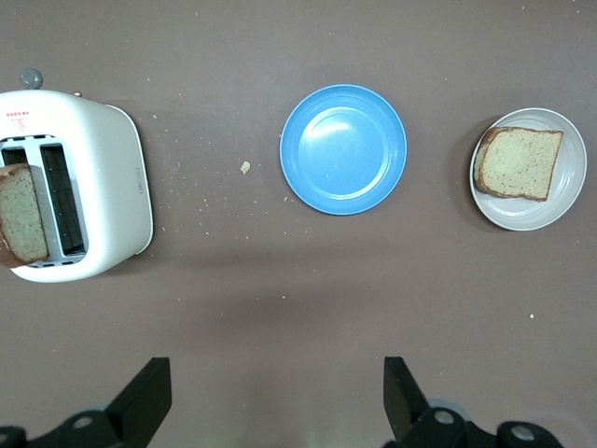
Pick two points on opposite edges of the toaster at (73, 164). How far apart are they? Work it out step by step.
Real size ≈ 21.2 cm
Edge pixels: (65, 93), (86, 277)
Size in pixels = √((86 − 65)² + (277 − 93)²) = 185 px
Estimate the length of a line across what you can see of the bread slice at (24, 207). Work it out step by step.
Real size ≈ 11.2 cm
Edge pixels: (24, 163), (24, 264)
Size in pixels = 264 − 163 = 101 px
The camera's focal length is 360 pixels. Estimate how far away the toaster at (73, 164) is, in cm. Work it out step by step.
Depth = focal length × real size / size in pixels = 360 × 21.2 / 185 = 41.3 cm
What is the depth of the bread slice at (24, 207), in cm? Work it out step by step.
Depth = focal length × real size / size in pixels = 360 × 11.2 / 101 = 39.9 cm
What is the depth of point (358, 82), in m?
0.568
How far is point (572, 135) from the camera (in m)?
0.590
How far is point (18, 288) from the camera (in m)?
0.588
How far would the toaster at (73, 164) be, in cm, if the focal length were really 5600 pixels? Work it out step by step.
Depth = focal length × real size / size in pixels = 5600 × 21.2 / 185 = 641.7 cm
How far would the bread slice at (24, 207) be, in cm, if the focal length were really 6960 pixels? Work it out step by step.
Depth = focal length × real size / size in pixels = 6960 × 11.2 / 101 = 771.8 cm
